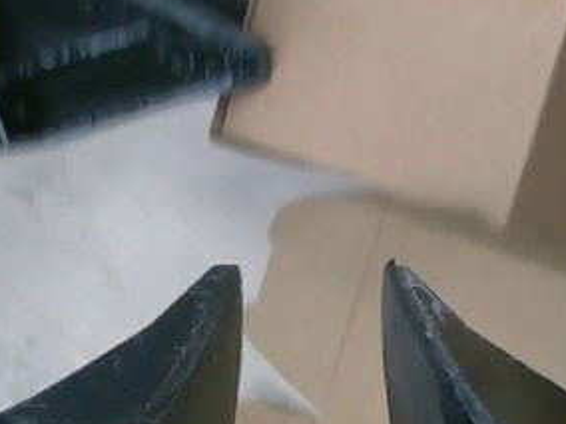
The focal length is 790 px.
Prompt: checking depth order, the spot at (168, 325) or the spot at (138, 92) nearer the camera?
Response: the spot at (168, 325)

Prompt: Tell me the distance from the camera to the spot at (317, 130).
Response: 221mm

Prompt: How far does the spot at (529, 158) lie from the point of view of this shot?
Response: 176mm

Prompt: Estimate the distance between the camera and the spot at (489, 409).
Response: 79mm

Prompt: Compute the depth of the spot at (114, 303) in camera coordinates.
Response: 429mm

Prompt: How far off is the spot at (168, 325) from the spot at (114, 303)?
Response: 329mm

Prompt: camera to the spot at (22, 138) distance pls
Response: 227mm

